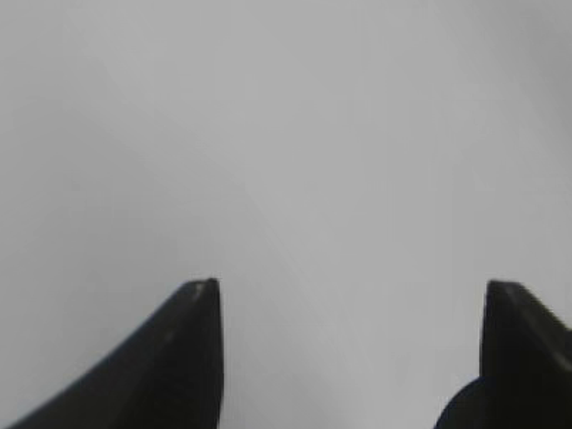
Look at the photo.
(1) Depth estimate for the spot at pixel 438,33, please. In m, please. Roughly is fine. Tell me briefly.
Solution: The spot at pixel 438,33 has a depth from the camera of 0.41 m.
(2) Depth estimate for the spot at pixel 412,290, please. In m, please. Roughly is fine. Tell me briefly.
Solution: The spot at pixel 412,290 has a depth from the camera of 0.36 m.
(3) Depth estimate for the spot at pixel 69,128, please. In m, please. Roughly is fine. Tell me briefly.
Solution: The spot at pixel 69,128 has a depth from the camera of 0.40 m.
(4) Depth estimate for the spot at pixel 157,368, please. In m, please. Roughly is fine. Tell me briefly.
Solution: The spot at pixel 157,368 has a depth from the camera of 0.09 m.
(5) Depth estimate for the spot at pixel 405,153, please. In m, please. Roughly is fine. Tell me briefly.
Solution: The spot at pixel 405,153 has a depth from the camera of 0.39 m.
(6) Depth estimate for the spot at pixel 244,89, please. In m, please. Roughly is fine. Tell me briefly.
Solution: The spot at pixel 244,89 has a depth from the camera of 0.41 m.
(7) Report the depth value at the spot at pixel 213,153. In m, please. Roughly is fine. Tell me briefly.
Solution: In camera coordinates, the spot at pixel 213,153 has a depth of 0.39 m.
